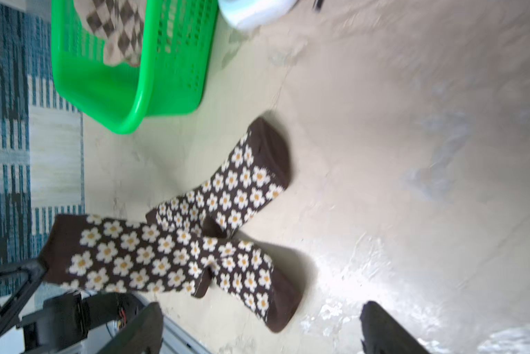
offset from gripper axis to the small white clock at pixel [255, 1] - 0.8 cm left; 13.3 cm up
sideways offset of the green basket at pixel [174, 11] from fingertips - 9.3 cm left
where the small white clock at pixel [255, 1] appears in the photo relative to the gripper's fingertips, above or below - above
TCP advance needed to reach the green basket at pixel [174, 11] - 22.7 cm
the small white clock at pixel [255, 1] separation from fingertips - 24.2 cm
